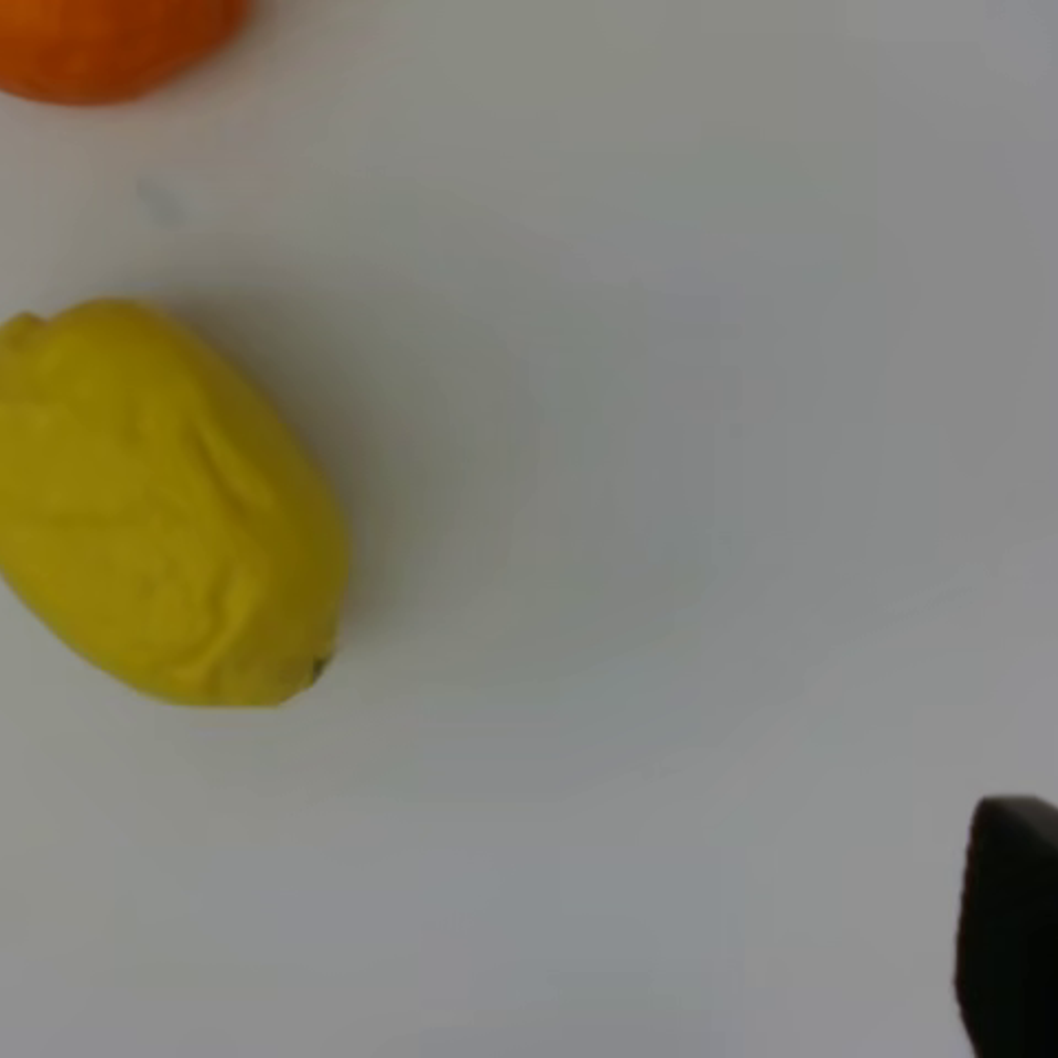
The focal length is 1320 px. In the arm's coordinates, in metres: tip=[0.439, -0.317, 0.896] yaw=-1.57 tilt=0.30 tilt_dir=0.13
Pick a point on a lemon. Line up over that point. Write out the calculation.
Lemon: at (133, 483)
Where the gripper would land: (463, 610)
Offset right in the image ≈ -0.056 m
Offset up in the image ≈ 0.030 m
Image right, in the arm's axes = (cos(yaw), sin(yaw)) = (cos(-1.57), sin(-1.57)) = (0.001, -1.000)
Image up, in the arm's axes = (-sin(yaw), cos(yaw)) = (1.000, 0.001)
Move = offset right × image right + offset up × image up = -0.056 × (0.001, -1.000) + 0.030 × (1.000, 0.001) = (0.030, 0.056) m
Goal = tip + move = (0.439, -0.317) + (0.030, 0.056) = (0.469, -0.261) m
Distance to move = √(0.030² + 0.056²) = 0.064 m
Lined up before the move (within 0.02 m)? 0.064 ≥ 0.02, so no
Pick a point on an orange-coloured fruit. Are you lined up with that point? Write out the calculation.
Orange-coloured fruit: at (78, 54)
Where the gripper would land: (463, 610)
Offset right in the image ≈ -0.068 m
Offset up in the image ≈ 0.105 m
Image right, in the arm's axes = (cos(yaw), sin(yaw)) = (cos(-1.57), sin(-1.57)) = (0.001, -1.000)
Image up, in the arm's axes = (-sin(yaw), cos(yaw)) = (1.000, 0.001)
Move = offset right × image right + offset up × image up = -0.068 × (0.001, -1.000) + 0.105 × (1.000, 0.001) = (0.105, 0.068) m
Goal = tip + move = (0.439, -0.317) + (0.105, 0.068) = (0.544, -0.249) m
Distance to move = √(0.105² + 0.068²) = 0.125 m
Lined up (within 0.02 m)? 0.125 ≥ 0.02, so no
